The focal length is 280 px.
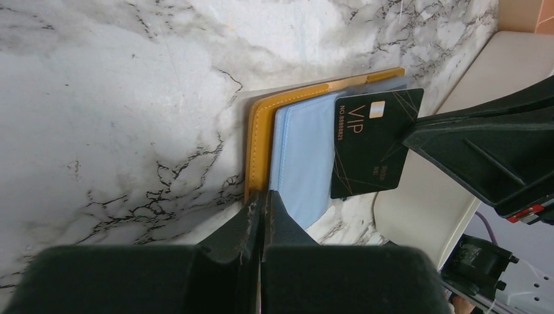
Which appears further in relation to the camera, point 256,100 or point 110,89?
point 256,100

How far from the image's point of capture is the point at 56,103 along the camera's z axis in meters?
0.080

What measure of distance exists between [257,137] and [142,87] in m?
0.054

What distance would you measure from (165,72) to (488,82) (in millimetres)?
382

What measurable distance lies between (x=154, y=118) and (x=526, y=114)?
0.647 feet

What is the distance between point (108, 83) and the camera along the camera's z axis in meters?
0.087

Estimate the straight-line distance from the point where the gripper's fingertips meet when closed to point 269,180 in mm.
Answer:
9

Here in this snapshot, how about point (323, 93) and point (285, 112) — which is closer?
point (285, 112)

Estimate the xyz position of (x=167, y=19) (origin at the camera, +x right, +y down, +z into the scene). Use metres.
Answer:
(-0.037, -0.046, 0.092)

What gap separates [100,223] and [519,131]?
22.0 cm

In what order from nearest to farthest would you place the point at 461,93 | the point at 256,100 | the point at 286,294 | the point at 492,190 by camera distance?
the point at 286,294 → the point at 256,100 → the point at 492,190 → the point at 461,93

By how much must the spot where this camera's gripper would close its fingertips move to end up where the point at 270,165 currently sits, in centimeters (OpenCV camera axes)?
(0.3, -1.6, -0.4)

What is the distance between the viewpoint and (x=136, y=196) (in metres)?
0.109

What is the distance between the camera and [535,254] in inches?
25.93

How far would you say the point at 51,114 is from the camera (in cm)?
8.0

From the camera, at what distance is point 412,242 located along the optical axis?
29.0 centimetres

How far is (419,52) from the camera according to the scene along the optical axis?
23.7cm

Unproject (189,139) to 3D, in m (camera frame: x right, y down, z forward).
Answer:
(-0.037, -0.009, 0.115)

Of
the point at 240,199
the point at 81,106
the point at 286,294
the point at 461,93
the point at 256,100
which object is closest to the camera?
the point at 286,294

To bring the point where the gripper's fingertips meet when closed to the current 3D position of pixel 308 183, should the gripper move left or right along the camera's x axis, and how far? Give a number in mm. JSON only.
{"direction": "right", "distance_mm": 25}

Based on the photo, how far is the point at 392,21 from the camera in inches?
7.44

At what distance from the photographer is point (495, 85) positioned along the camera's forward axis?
330 millimetres

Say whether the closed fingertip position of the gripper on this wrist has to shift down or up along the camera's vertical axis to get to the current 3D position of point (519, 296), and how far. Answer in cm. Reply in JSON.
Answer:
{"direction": "down", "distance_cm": 17.9}

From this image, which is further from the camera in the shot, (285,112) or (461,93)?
(461,93)

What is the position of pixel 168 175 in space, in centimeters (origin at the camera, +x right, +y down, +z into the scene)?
(-4.5, 0.6, 11.6)

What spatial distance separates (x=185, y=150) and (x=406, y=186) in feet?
0.812

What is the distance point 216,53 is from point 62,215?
3.06 inches
